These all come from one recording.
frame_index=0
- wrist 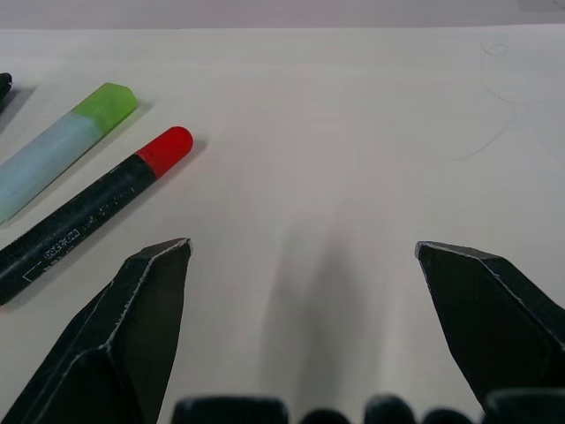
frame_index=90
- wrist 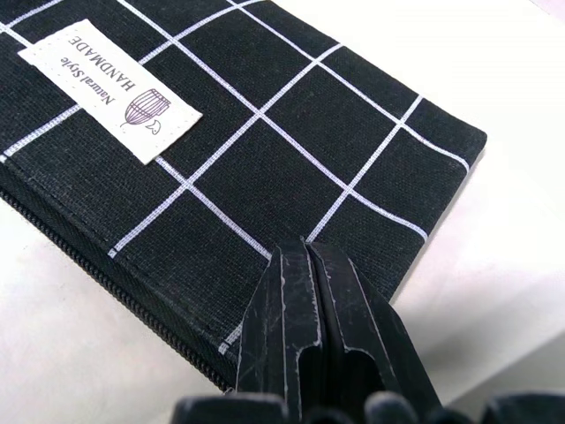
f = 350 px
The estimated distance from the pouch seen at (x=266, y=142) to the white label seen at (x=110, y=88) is 5 centimeters.
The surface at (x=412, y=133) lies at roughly 13 centimeters from the camera.
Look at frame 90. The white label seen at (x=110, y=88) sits 11 centimeters from the camera.
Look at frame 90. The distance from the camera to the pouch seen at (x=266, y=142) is 12 centimeters.
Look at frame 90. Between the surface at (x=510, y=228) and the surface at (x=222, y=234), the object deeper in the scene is the surface at (x=510, y=228).
